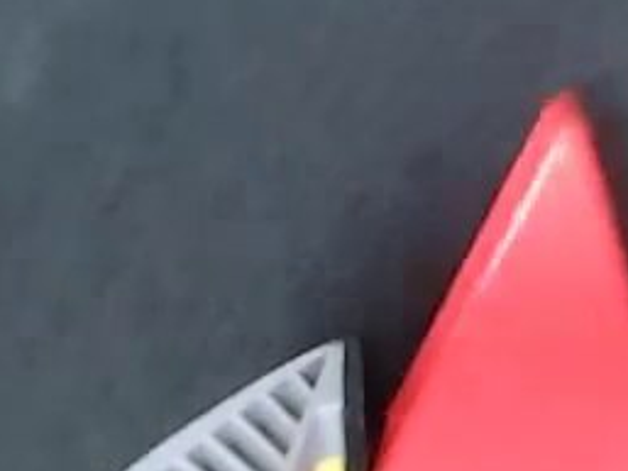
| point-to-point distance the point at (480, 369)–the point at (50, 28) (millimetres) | 58 |
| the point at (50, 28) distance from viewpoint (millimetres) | 120 |
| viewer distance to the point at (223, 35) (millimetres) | 118 |
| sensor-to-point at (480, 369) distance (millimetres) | 117 |
